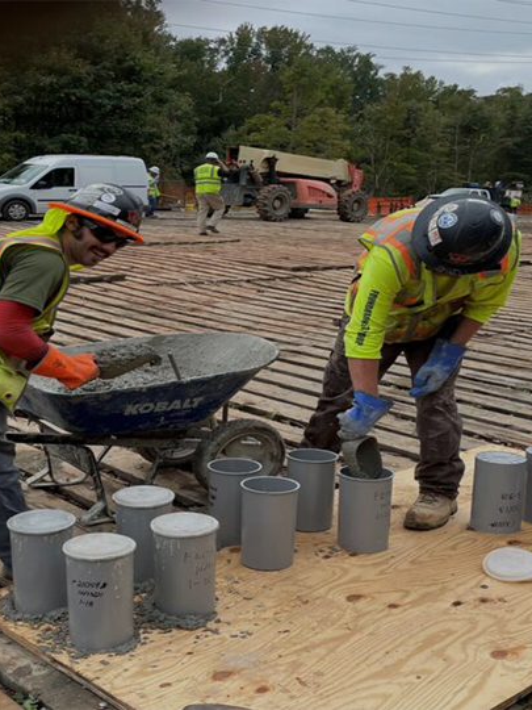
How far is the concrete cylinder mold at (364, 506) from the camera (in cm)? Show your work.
Edge pixels: (366, 477), (363, 554)
Actual span ≈ 27.5 cm
Span in the image = √((366 - 363)² + (554 - 477)²) = 77 px
Focal length ≈ 860 px
Distance from the camera = focal length · actual span / span in the image = 860 · 27.5 / 77 = 307.1 cm
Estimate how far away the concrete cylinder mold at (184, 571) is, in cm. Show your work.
Edge pixels: (184, 511), (181, 618)
Actual span ≈ 32.1 cm
Span in the image = √((184 - 181)² + (618 - 511)²) = 107 px
Distance from the camera = focal length · actual span / span in the image = 860 · 32.1 / 107 = 258.0 cm
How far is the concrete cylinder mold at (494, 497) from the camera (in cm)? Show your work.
Edge pixels: (502, 450), (495, 533)
Actual span ≈ 32.0 cm
Span in the image = √((502 - 495)² + (533 - 450)²) = 83 px
Distance from the camera = focal length · actual span / span in the image = 860 · 32.0 / 83 = 331.6 cm
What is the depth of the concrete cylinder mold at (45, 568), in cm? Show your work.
Edge pixels: (41, 508), (41, 615)
Actual span ≈ 32.3 cm
Span in the image = 615 - 508 = 107 px
Distance from the camera = focal length · actual span / span in the image = 860 · 32.3 / 107 = 259.6 cm
